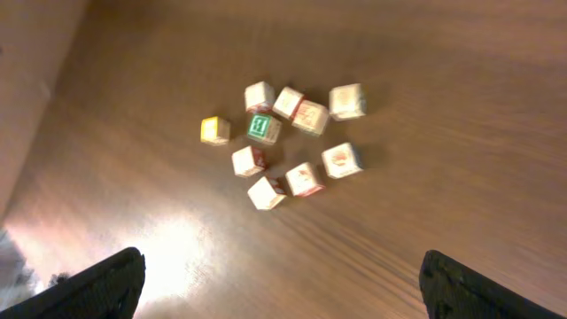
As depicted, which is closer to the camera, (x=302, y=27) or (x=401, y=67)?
(x=401, y=67)

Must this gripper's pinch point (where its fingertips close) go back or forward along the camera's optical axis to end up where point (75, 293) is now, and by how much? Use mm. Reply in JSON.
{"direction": "back", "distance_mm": 30}

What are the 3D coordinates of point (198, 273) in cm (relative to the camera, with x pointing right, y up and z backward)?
(-12.2, -16.9, -42.3)

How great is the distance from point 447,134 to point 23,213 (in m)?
0.933

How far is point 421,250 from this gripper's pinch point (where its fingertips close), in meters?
0.253

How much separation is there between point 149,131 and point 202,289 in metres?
0.301

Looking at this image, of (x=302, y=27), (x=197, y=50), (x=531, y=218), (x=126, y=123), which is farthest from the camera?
(x=126, y=123)

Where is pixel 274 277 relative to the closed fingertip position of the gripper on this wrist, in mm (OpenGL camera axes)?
(-8, -117, -270)

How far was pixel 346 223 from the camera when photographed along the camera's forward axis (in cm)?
33.4

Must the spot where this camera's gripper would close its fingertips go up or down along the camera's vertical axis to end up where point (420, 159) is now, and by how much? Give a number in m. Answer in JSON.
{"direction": "up", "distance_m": 0.033}

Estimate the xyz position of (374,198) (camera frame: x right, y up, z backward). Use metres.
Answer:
(0.106, -0.046, -0.326)

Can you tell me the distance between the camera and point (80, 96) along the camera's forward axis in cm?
69.0

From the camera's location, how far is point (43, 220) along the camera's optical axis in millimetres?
661

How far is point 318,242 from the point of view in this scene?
13.64 inches

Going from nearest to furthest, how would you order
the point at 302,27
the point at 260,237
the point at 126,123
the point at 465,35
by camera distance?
the point at 465,35, the point at 260,237, the point at 302,27, the point at 126,123

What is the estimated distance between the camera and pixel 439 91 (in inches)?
12.37

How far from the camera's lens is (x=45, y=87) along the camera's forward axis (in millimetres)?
753

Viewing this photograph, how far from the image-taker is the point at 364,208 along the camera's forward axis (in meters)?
0.329

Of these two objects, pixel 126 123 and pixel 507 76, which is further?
pixel 126 123

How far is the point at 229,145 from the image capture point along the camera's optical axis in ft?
1.441

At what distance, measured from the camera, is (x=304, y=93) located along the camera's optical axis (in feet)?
1.295

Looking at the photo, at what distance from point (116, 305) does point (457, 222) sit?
0.302m

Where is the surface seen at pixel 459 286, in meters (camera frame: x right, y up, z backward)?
(0.047, -0.034, -0.075)

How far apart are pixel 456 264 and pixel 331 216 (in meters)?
0.268

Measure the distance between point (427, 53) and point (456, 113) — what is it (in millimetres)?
80

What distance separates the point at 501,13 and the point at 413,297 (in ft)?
1.017

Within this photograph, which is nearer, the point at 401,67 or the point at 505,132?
the point at 505,132
